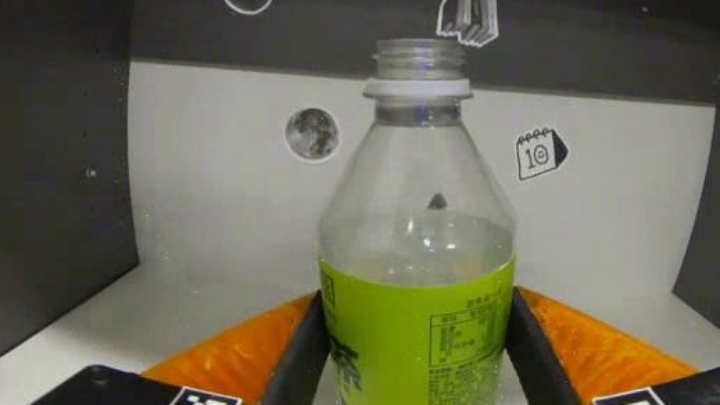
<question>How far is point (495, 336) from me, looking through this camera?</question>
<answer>5.1 inches</answer>
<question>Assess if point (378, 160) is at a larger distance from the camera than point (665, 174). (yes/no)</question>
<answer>No</answer>
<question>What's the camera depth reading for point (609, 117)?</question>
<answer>11.2 inches</answer>
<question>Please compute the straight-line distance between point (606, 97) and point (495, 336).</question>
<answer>9.7 inches</answer>
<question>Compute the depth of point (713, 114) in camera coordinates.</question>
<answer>10.9 inches</answer>
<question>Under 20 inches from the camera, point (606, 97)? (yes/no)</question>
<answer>Yes</answer>
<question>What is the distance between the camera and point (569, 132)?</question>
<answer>11.5 inches</answer>
